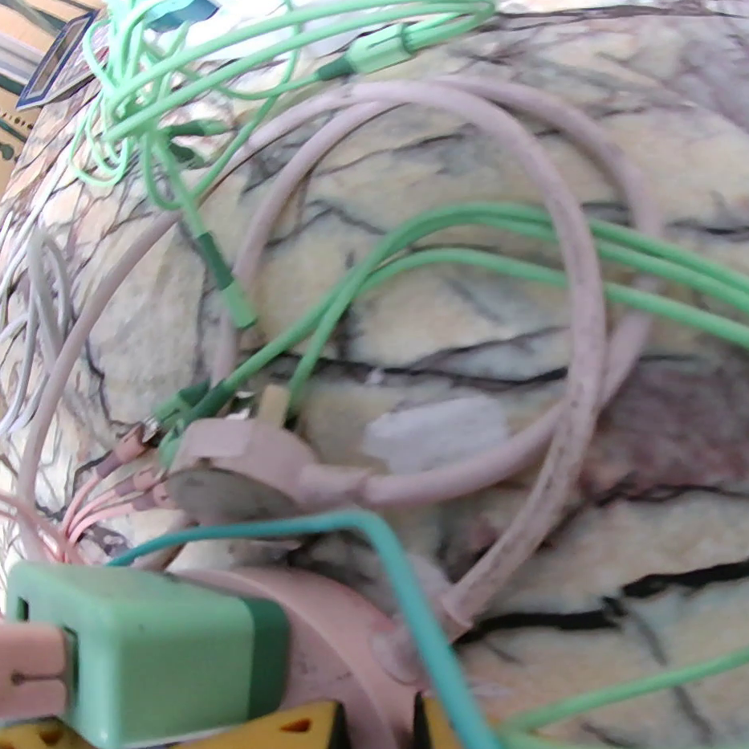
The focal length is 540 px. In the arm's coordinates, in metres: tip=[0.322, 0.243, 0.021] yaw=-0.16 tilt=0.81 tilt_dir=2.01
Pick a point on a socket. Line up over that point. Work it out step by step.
Socket: at (337, 637)
Spot straight below the gripper: (413, 668)
Offset right in the picture ≈ -0.013 m
Offset up in the picture ≈ 0.007 m
Picture right, in the arm's axes = (cos(yaw), sin(yaw)) = (cos(-0.16), sin(-0.16)) = (0.987, -0.159)
Picture up, in the arm's axes = (-sin(yaw), cos(yaw)) = (0.159, 0.987)
Move = offset right × picture right + offset up × picture up = -0.013 × (0.987, -0.159) + 0.007 × (0.159, 0.987) = (-0.012, 0.009) m
Target = tip + move = (0.322, 0.243) + (-0.012, 0.009) = (0.310, 0.252) m
Length of the move = √((-0.012)² + 0.009²) = 0.015 m
Already lined up (within 0.02 m)? 0.015 < 0.02, so yes
